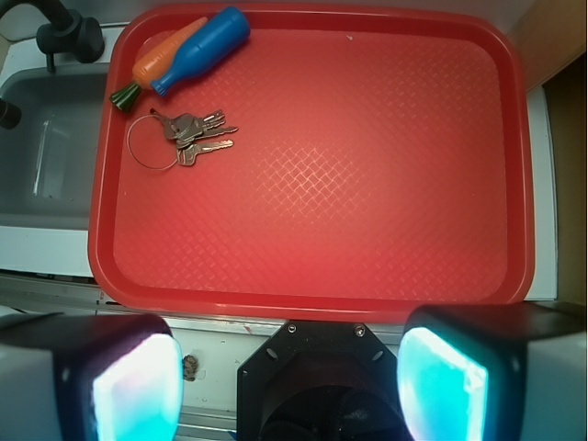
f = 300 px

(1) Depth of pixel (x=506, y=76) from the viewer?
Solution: It's 29.0 centimetres away.
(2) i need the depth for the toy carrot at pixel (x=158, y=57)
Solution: Its depth is about 28.3 centimetres.
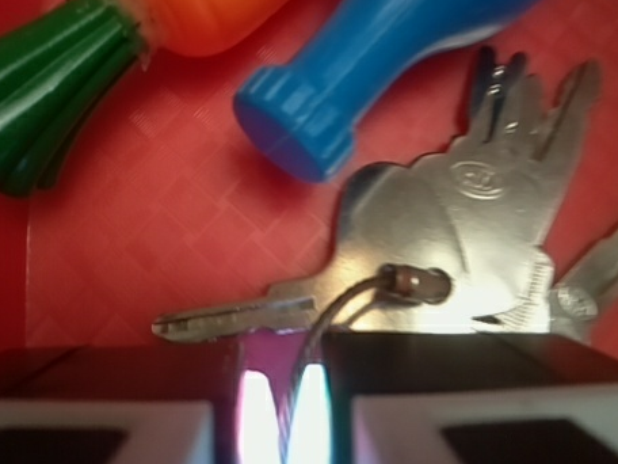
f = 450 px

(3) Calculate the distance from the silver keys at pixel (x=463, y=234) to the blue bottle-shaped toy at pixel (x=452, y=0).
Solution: Close to 3.7 centimetres.
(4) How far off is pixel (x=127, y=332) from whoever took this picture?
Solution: That's 7.3 centimetres.
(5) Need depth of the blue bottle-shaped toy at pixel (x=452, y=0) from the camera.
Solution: Roughly 6.1 centimetres.
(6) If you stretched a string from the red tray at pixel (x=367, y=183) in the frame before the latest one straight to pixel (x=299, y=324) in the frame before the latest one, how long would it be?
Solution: Somewhere around 14.7 centimetres.
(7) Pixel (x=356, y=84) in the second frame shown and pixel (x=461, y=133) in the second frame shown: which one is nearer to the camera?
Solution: That's pixel (x=356, y=84) in the second frame shown.
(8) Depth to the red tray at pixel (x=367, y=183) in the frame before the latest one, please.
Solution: I'd say 29.0 centimetres.
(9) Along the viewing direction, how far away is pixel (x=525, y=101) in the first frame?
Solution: Roughly 28.4 centimetres.
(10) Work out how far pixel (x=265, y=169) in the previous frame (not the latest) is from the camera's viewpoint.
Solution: It's 29.4 centimetres away.
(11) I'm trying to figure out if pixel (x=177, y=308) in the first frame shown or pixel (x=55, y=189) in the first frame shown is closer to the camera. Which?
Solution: It looks like pixel (x=177, y=308) in the first frame shown is nearer.
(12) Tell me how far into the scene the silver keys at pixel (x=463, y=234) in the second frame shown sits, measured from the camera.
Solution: Its depth is about 7.7 centimetres.
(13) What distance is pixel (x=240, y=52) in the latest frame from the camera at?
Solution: Around 8.0 centimetres.
